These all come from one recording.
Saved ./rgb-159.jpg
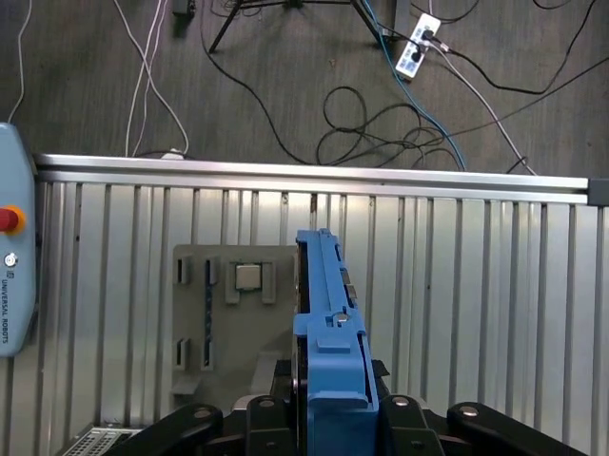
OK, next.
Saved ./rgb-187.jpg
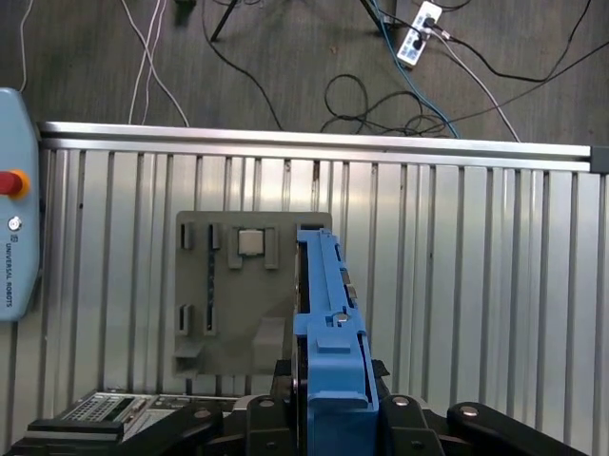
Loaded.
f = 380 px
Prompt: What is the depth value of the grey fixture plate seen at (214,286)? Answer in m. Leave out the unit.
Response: 0.50

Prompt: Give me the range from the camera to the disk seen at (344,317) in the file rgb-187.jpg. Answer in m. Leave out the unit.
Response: 0.15

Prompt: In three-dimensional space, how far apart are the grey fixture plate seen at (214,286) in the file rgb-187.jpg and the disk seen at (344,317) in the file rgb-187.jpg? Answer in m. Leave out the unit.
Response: 0.38

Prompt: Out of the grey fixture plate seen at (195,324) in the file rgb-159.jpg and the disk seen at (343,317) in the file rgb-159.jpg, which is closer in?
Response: disk

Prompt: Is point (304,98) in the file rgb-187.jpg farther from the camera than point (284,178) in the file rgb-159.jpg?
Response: yes

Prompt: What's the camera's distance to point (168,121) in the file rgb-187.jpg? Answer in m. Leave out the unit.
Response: 1.36

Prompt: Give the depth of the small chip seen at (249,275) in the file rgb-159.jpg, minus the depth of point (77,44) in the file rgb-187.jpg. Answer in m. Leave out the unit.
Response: -0.88

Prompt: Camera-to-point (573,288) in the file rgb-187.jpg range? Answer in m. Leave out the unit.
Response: 0.52

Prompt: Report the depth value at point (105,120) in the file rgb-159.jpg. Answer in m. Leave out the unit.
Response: 1.36

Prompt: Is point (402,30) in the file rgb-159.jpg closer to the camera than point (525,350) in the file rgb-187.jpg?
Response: no

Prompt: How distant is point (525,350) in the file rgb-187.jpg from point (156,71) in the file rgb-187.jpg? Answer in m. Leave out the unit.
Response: 1.41

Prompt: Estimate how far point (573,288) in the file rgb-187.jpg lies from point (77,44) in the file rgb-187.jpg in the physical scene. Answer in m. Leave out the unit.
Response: 1.66

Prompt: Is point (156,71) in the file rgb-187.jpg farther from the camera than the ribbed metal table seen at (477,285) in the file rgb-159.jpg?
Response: yes

